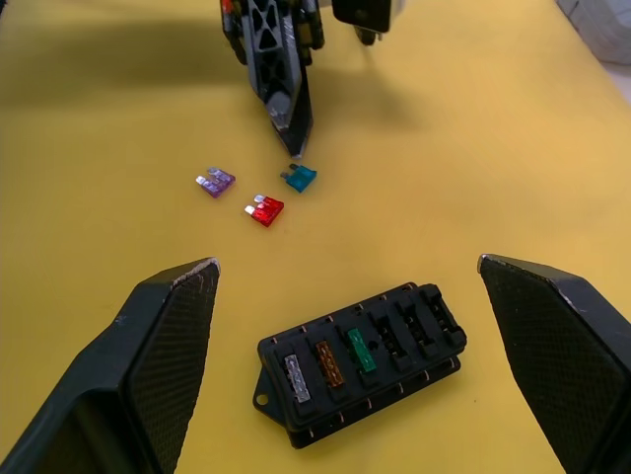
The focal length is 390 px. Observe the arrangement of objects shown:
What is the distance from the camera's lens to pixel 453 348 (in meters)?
0.183

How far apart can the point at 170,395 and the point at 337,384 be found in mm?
109

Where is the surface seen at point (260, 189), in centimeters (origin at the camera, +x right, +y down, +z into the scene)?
(-3.5, -2.8, 24.2)

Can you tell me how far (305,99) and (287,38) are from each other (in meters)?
0.038

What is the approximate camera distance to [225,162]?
246 millimetres

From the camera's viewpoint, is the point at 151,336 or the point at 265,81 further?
the point at 265,81

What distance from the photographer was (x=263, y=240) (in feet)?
0.741

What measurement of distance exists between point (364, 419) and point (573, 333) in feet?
0.478

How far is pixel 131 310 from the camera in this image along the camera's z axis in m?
0.068

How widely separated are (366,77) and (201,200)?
16.7 centimetres

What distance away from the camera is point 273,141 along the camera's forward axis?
26.0cm

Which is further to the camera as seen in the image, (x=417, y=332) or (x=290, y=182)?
(x=290, y=182)

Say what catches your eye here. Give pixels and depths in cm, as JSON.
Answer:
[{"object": "green fuse", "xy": [361, 351], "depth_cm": 17.5}]

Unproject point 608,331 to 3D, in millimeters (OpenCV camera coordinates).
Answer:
(48, 16, 63)

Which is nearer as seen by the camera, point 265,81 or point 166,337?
point 166,337

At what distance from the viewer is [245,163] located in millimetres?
248

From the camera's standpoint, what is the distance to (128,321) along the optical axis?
6.6 centimetres

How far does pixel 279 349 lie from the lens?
176mm
